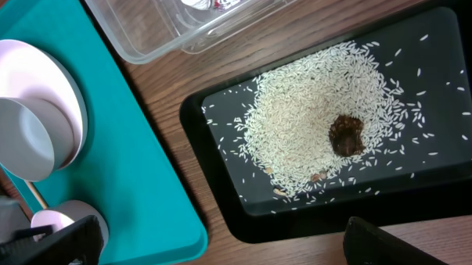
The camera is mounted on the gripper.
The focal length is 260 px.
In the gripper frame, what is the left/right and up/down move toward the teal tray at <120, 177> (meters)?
Left: 0.151 m; down: 0.137 m.

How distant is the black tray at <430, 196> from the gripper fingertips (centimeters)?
26.8 cm.

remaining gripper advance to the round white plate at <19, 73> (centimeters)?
28.7 cm.

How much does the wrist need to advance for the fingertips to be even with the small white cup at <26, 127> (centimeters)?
28.0 cm.

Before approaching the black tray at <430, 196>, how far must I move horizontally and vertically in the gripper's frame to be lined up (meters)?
Right: 0.211 m; down: 0.090 m.

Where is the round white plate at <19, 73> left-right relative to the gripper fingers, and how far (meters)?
Left: 0.289 m.

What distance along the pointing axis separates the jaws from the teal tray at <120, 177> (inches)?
9.6 in.

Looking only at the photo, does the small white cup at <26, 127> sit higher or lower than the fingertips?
Higher.

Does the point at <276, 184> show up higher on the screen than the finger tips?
Yes.

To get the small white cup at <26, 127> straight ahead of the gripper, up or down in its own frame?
Down.

